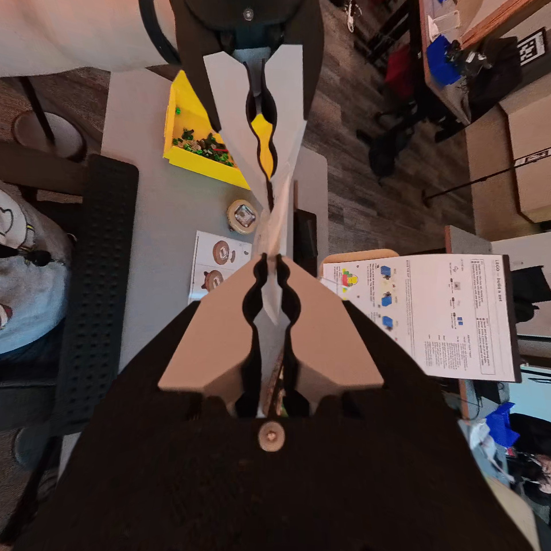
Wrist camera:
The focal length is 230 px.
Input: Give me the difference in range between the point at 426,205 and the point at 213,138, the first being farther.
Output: roughly 231.3 cm
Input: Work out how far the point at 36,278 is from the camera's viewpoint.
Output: roughly 43.4 cm
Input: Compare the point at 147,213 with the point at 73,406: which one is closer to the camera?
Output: the point at 73,406
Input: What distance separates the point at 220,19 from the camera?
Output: roughly 13.4 cm
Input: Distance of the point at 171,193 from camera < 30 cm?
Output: no
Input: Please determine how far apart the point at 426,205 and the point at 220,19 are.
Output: roughly 360.1 cm
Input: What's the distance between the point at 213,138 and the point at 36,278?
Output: roughly 56.8 cm
